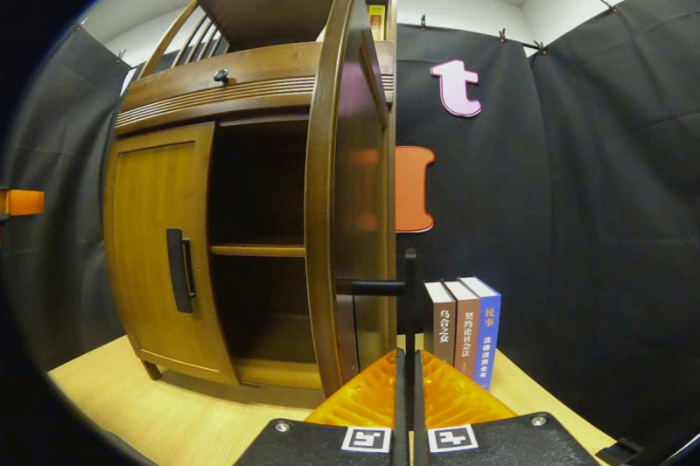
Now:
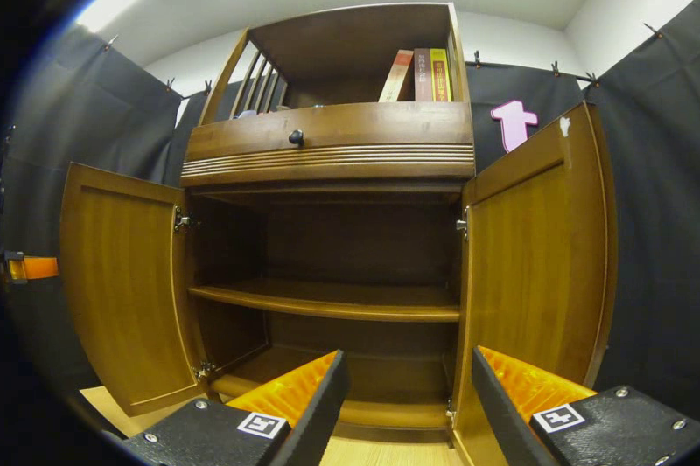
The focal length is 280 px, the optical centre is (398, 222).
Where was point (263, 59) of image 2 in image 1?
[209, 22]
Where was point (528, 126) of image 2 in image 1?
[467, 84]
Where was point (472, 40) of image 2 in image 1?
[424, 8]
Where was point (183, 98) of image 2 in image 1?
[131, 68]
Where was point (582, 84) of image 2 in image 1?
[528, 51]
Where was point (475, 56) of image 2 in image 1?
[421, 20]
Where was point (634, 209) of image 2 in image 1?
[576, 168]
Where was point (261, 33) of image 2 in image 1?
out of view
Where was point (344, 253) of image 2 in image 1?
[273, 205]
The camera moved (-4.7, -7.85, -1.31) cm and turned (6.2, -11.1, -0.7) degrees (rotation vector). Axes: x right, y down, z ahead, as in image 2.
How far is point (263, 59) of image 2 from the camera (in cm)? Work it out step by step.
In image 1: (209, 22)
Lens distortion: too large to triangulate
Estimated depth ≈ 69.9 cm
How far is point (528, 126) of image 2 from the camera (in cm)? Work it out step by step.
In image 1: (467, 84)
Lens distortion: too large to triangulate
Estimated depth ≈ 97.1 cm
